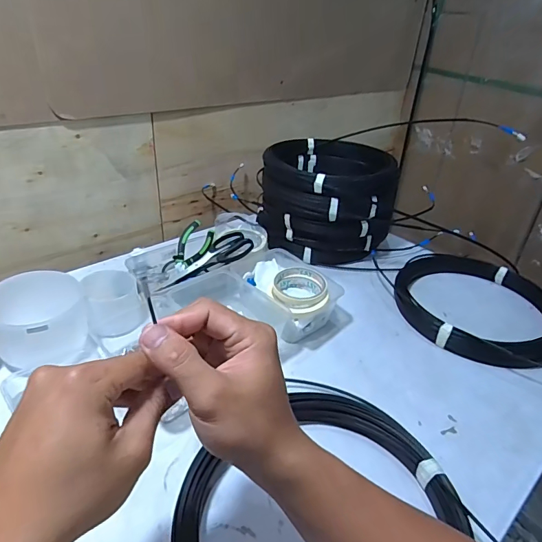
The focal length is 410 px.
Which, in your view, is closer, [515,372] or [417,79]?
[515,372]

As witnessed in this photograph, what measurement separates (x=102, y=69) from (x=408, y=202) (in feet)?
3.87

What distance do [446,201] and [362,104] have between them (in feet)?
1.58

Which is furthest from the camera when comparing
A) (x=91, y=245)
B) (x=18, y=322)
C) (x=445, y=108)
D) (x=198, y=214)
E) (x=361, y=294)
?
(x=445, y=108)

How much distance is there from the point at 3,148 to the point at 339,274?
0.66 meters

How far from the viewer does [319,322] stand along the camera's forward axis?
0.66 meters

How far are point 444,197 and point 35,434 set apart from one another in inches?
58.78

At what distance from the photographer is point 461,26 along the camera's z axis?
1.22 meters

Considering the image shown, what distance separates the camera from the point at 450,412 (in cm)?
54.3

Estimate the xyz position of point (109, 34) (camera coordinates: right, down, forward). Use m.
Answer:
(-0.296, -0.434, 0.742)

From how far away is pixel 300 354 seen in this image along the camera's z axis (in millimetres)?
625

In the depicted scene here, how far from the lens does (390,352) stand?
63.6 cm

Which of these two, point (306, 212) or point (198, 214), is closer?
point (306, 212)

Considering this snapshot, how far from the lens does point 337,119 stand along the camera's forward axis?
1.19 metres

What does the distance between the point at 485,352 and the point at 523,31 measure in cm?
99.6

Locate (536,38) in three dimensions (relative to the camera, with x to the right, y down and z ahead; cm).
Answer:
(70.9, -62.1, 108.1)

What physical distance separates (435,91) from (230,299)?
108.5 centimetres

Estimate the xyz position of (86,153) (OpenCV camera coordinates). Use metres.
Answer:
(-0.375, -0.238, 0.823)

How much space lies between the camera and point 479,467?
0.47 metres

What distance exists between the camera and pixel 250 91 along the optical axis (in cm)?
101.5

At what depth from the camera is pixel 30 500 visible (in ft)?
0.64

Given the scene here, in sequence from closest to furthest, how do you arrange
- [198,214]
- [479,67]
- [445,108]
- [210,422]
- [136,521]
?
1. [210,422]
2. [136,521]
3. [198,214]
4. [479,67]
5. [445,108]

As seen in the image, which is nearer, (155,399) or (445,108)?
(155,399)
